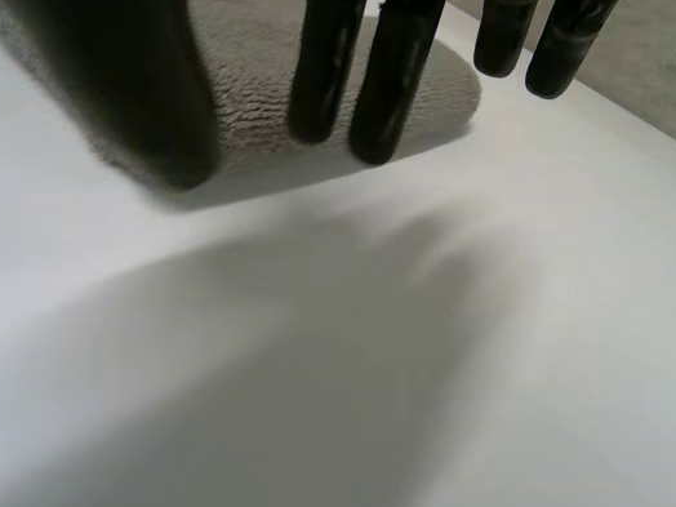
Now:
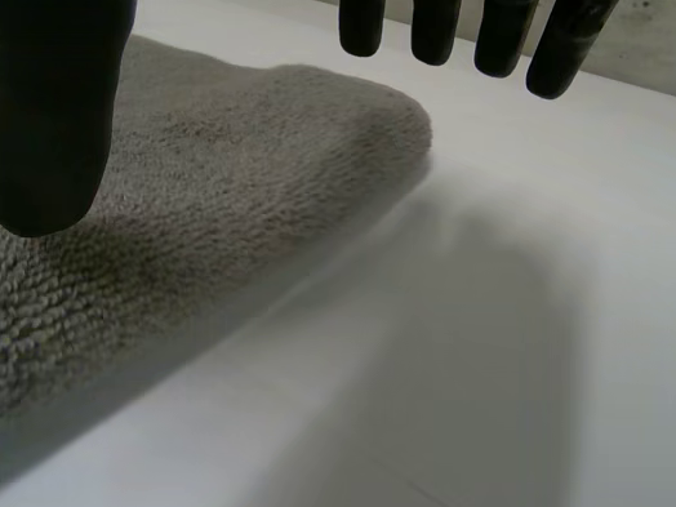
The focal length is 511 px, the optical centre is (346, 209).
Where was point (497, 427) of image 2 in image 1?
[475, 287]
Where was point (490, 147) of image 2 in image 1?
[519, 133]
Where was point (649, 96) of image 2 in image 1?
[667, 141]
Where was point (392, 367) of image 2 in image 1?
[416, 236]
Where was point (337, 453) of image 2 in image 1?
[374, 264]
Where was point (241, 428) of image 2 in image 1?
[318, 234]
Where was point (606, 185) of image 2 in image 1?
[601, 187]
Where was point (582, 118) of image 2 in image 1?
[601, 138]
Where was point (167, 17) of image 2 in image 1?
out of view
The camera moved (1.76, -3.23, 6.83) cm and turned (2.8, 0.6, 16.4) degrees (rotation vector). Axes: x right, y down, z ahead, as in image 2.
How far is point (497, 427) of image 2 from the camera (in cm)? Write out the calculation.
In image 1: (475, 287)
Lens distortion: small
With the camera's turn undone = (475, 287) rotated by (-2.8, -0.6, -16.4) degrees = (491, 273)
Shift in y = 273 − 427 = -154 px
Pixels from centre = 273 − 209 = 64 px
Depth = (focal length × move down − pixels from centre × move ahead) ÷ shift = (511 × (-3.23) − 64 × 6.83) ÷ (-154) = (-1650.53 − 437.12) ÷ (-154) = -2087.65 ÷ (-154) = 13.6 cm
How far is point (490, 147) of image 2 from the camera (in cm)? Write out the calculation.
In image 1: (519, 133)
Lens distortion: small
With the camera's turn undone = (519, 133) rotated by (-2.8, -0.6, -16.4) degrees = (487, 114)
Shift in y = 114 − 147 = -33 px
Pixels from centre = 114 − 209 = -95 px
Depth = (focal length × move down − pixels from centre × move ahead) ÷ shift = (511 × (-3.23) − (-95) × 6.83) ÷ (-33) = (-1650.53 − (-648.85)) ÷ (-33) = -1001.68 ÷ (-33) = 30.4 cm
